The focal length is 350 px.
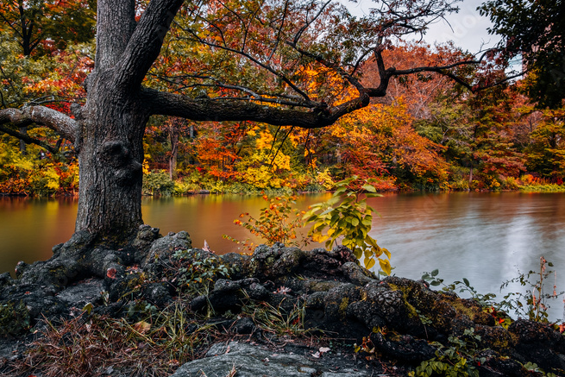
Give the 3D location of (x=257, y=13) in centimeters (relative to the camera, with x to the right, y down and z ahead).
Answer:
(-34, -229, 434)

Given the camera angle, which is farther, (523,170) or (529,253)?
(523,170)

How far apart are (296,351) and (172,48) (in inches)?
178

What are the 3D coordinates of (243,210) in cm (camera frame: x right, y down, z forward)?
(-134, 69, 1153)

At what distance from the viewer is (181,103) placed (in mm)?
3944

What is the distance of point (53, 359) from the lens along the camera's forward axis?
202cm

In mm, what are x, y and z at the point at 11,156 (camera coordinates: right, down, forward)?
(-9551, -1128, 11376)

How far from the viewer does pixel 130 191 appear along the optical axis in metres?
3.85

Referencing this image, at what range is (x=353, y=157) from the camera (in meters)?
16.0

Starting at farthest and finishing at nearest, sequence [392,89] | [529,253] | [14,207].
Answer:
1. [392,89]
2. [14,207]
3. [529,253]

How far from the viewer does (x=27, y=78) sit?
250 inches

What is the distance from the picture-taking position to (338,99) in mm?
7248

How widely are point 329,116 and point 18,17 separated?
11845mm

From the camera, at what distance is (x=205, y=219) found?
9.96 m

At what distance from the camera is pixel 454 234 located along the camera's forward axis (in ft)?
32.7

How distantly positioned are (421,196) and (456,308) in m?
16.7

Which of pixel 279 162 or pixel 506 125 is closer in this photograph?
pixel 279 162

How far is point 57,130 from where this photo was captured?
404cm

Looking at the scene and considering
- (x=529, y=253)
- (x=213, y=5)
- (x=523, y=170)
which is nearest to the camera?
(x=213, y=5)

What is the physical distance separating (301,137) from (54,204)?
398 inches

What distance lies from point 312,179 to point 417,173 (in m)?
7.73

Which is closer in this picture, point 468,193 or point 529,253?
point 529,253

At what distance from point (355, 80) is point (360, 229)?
85.8 inches
